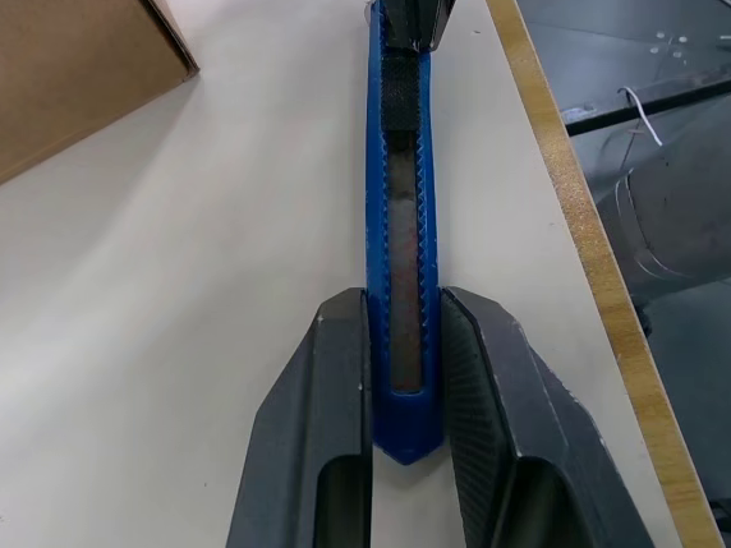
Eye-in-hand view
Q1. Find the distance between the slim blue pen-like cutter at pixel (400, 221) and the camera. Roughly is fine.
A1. From the lens, the slim blue pen-like cutter at pixel (400, 221) is about 10 centimetres away.

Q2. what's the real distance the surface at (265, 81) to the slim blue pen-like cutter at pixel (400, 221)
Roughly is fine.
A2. Measured point to point, the surface at (265, 81) and the slim blue pen-like cutter at pixel (400, 221) are 6 centimetres apart.

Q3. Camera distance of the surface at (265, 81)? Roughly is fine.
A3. Relative to the camera, the surface at (265, 81) sits at a depth of 14 centimetres.

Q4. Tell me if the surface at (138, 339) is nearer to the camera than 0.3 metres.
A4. yes

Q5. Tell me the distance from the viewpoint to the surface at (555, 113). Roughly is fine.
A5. Relative to the camera, the surface at (555, 113) sits at a depth of 12 centimetres.

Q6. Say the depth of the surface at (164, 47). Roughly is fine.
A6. From the viewpoint of this photo, the surface at (164, 47) is 13 centimetres away.

